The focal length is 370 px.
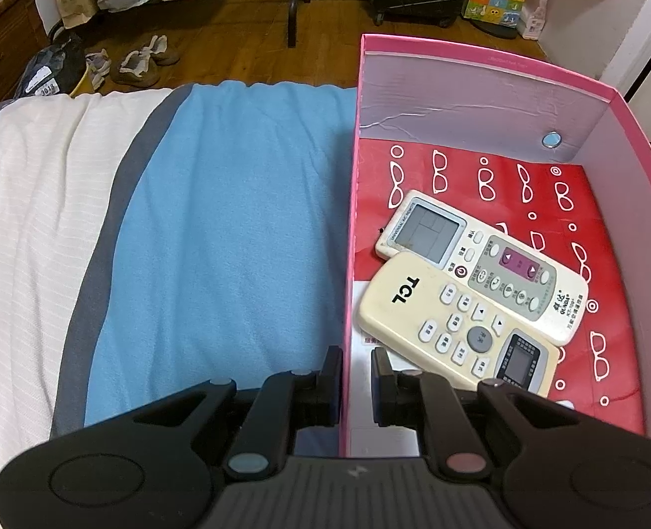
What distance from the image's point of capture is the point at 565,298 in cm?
18.5

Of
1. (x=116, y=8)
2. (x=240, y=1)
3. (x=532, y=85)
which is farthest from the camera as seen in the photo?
(x=240, y=1)

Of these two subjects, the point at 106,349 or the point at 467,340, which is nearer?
the point at 467,340

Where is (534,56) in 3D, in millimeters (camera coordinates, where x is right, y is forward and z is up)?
(820, 1150, 848)

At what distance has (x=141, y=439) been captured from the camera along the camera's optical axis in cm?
6.3

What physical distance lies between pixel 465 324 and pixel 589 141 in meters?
0.20

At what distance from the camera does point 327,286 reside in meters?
0.24

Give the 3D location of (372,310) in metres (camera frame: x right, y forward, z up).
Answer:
(0.024, 0.188, -0.023)

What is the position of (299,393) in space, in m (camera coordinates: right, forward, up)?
(-0.007, 0.093, -0.034)

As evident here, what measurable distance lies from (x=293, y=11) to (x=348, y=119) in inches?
36.07

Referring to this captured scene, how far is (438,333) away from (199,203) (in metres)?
0.19

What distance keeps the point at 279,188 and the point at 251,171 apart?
0.095ft

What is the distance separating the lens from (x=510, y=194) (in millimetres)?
251

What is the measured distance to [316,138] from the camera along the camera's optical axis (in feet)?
0.98

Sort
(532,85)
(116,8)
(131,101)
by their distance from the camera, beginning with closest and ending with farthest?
(532,85)
(131,101)
(116,8)

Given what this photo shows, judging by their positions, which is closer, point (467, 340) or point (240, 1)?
point (467, 340)

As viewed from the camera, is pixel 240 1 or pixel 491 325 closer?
pixel 491 325

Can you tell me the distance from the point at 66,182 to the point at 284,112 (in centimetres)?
21.2

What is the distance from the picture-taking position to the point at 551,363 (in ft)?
0.57

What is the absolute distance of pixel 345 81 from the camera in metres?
0.97

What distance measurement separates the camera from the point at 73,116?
0.32 meters

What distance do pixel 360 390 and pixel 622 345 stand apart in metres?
0.18

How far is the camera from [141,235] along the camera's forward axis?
25.2 centimetres
